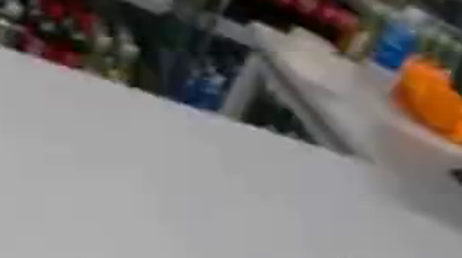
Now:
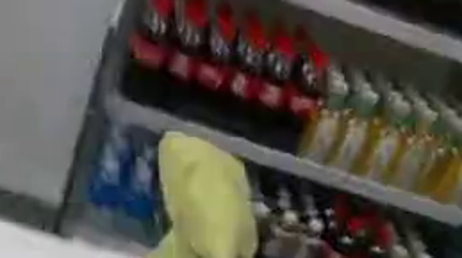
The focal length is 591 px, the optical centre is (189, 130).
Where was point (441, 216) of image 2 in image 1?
[144, 3]
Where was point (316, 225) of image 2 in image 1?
[14, 9]
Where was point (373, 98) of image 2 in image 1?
out of view
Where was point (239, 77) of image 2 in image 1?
out of view
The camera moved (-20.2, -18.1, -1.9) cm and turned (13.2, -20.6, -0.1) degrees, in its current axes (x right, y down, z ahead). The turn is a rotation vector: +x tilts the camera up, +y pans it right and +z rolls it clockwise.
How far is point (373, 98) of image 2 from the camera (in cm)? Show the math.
Same point in image 1: out of view, so can't triangulate
Estimated depth: about 131.6 cm
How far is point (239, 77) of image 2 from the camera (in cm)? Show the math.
Same point in image 1: out of view, so can't triangulate
Estimated depth: about 129.5 cm
